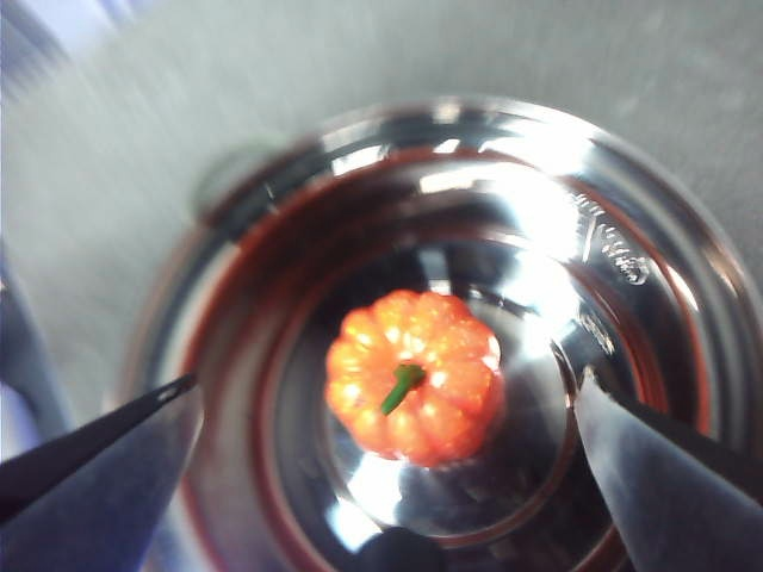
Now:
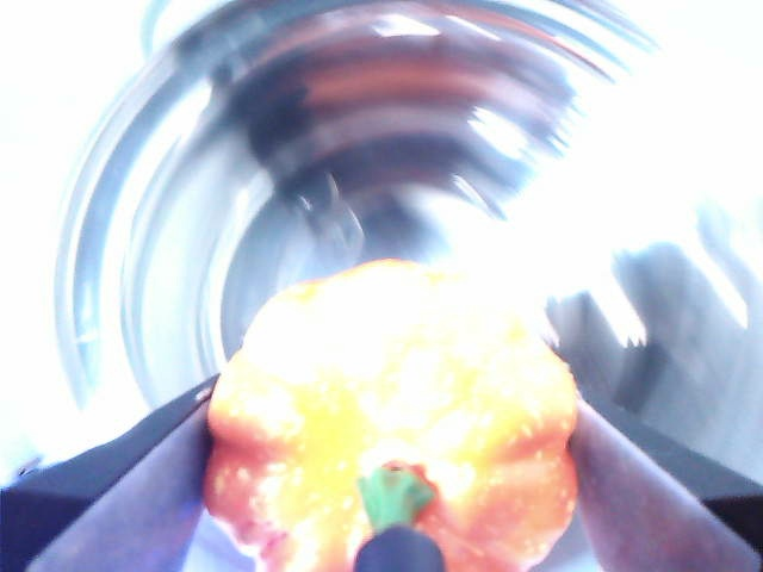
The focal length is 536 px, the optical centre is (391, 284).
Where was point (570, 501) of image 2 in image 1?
moved
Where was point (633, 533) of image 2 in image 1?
on the gripper
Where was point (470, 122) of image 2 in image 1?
[484, 237]
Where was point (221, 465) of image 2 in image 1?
moved
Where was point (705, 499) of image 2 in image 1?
on the gripper
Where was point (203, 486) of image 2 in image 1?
on the gripper
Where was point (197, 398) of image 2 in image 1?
on the gripper
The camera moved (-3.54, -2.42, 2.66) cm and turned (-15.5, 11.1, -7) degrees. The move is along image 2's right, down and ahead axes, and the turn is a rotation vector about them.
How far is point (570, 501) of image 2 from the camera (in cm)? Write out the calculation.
Match in image 1: it moved, so can't triangulate
Estimated depth ~ 10.8 cm
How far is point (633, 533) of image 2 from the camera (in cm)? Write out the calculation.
Match in image 1: it moves with the camera, so can't triangulate
Estimated depth ~ 9.8 cm
